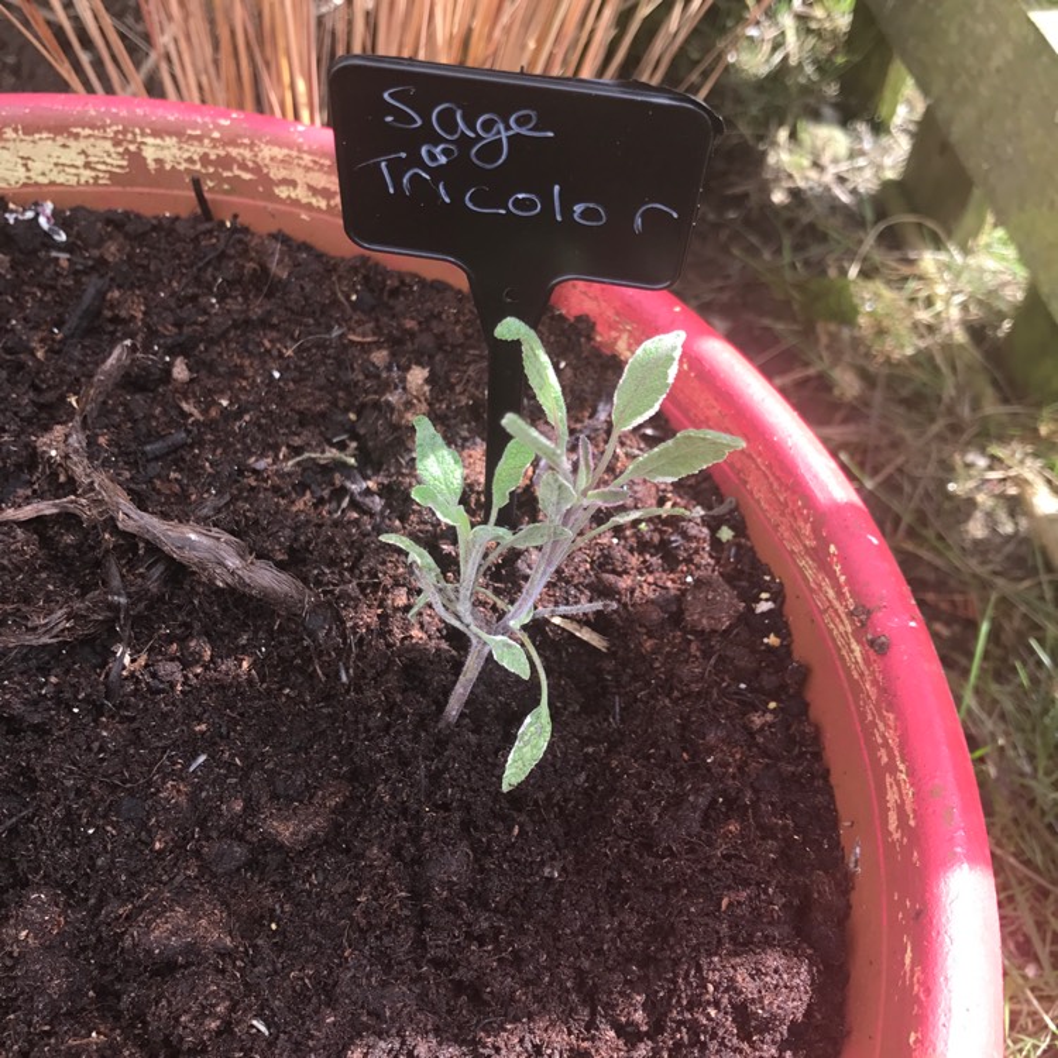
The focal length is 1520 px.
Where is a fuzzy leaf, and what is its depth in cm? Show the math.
Position in the image: (680, 456)
Edge pixels: (615, 478), (739, 438)
Size in pixels = sqrt((739 - 615)^2 + (478 - 438)^2) = 130 px
Physical size ≈ 3.2 cm
Distance from the camera = focal length * physical size / size in pixels = 1520 * 3.2 / 130 = 37.4 cm
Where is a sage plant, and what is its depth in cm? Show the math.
Position in the image: (555, 525)
Edge pixels: (445, 720), (660, 335)
Size in pixels = sqrt((660 - 445)^2 + (720 - 335)^2) = 441 px
Physical size ≈ 11.2 cm
Distance from the camera = focal length * physical size / size in pixels = 1520 * 11.2 / 441 = 38.6 cm
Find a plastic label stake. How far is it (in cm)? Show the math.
Position in the image: (517, 186)
Edge pixels: (339, 148), (694, 220)
Size in pixels = sqrt((694 - 339)^2 + (220 - 148)^2) = 362 px
Physical size ≈ 9.5 cm
Distance from the camera = focal length * physical size / size in pixels = 1520 * 9.5 / 362 = 39.9 cm
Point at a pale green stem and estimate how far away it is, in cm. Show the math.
Position in the image: (466, 680)
Edge pixels: (446, 724), (481, 641)
Size in pixels = sqrt((481 - 446)^2 + (724 - 641)^2) = 90 px
Physical size ≈ 2.6 cm
Distance from the camera = focal length * physical size / size in pixels = 1520 * 2.6 / 90 = 43.9 cm
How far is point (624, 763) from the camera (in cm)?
45.1
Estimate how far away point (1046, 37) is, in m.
0.558
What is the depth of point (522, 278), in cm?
41.5
